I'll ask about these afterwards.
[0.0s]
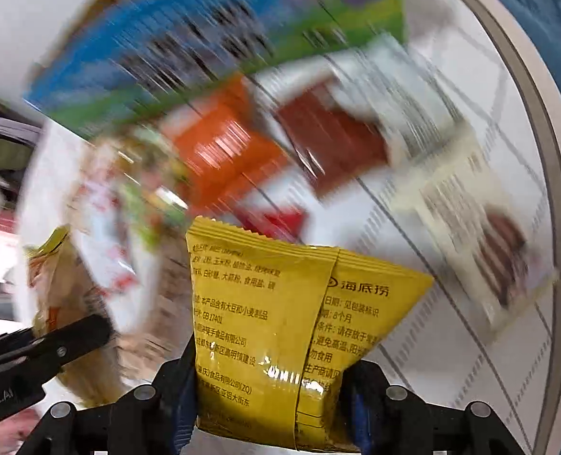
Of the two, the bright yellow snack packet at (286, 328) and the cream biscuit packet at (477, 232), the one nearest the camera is the bright yellow snack packet.
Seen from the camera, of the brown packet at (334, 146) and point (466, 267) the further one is the brown packet at (334, 146).
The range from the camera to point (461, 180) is 14.5 cm.
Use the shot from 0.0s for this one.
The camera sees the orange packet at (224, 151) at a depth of 20.8 cm.
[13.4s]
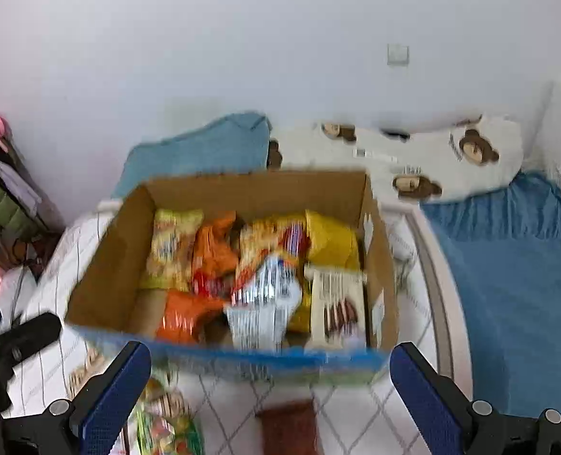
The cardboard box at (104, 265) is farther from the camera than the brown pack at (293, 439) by 7.5 cm.
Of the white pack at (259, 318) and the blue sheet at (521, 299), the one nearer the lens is the white pack.
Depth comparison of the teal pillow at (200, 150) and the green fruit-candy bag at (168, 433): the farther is the teal pillow.
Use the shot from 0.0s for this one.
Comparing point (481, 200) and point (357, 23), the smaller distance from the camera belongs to point (481, 200).
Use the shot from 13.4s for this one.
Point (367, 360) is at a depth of 20.5 cm.
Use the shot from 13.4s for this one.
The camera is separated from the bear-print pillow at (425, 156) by 91.4 cm.
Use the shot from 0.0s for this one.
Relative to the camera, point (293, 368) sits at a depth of 8.0 cm.
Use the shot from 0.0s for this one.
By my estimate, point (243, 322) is 8.8 cm from the camera.
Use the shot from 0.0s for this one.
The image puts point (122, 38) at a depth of 16.9 cm.
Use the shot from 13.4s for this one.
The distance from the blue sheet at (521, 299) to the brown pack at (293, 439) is 73.1 cm.
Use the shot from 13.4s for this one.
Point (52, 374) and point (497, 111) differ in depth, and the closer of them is point (52, 374).
